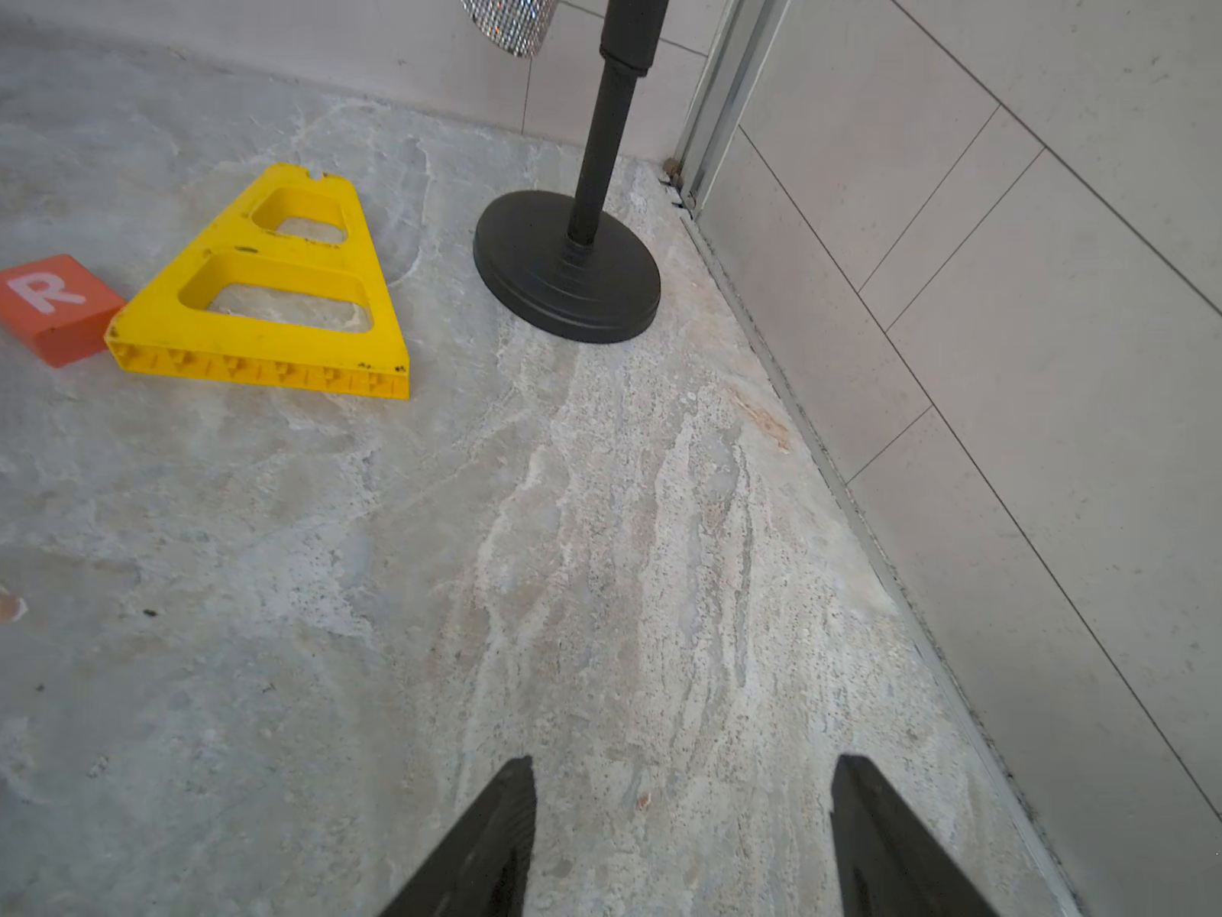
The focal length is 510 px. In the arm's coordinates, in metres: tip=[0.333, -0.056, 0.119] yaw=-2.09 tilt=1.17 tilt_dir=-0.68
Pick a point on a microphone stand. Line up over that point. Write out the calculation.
Microphone stand: pixel (567, 270)
Where the gripper would land: (567, 847)
Gap right in the picture: about -0.049 m
Gap up in the picture: about 0.284 m
Picture right, in the arm's axes = (cos(yaw), sin(yaw)) = (cos(-2.09), sin(-2.09)) = (-0.496, -0.868)
Picture up, in the arm's axes = (-sin(yaw), cos(yaw)) = (0.868, -0.496)
Move = gap right * picture right + gap up * picture up = -0.049 * (-0.496, -0.868) + 0.284 * (0.868, -0.496) = (0.271, -0.098) m
Target = tip + move = (0.333, -0.056) + (0.271, -0.098) = (0.604, -0.154) m
Length of the move = sqrt(0.271^2 + (-0.098)^2) = 0.288 m
Lined up already (within 0.02 m)? 0.288 >= 0.02, so no
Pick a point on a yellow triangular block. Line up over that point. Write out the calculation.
Yellow triangular block: pixel (269, 294)
Where the gripper would land: (567, 847)
Gap right in the picture: about -0.177 m
Gap up in the picture: about 0.198 m
Picture right, in the arm's axes = (cos(yaw), sin(yaw)) = (cos(-2.09), sin(-2.09)) = (-0.496, -0.868)
Picture up, in the arm's axes = (-sin(yaw), cos(yaw)) = (0.868, -0.496)
Move = gap right * picture right + gap up * picture up = -0.177 * (-0.496, -0.868) + 0.198 * (0.868, -0.496) = (0.260, 0.055) m
Target = tip + move = (0.333, -0.056) + (0.260, 0.055) = (0.593, -0.001) m
Length of the move = sqrt(0.260^2 + 0.055^2) = 0.266 m
Lined up already (within 0.02 m)? 0.266 >= 0.02, so no
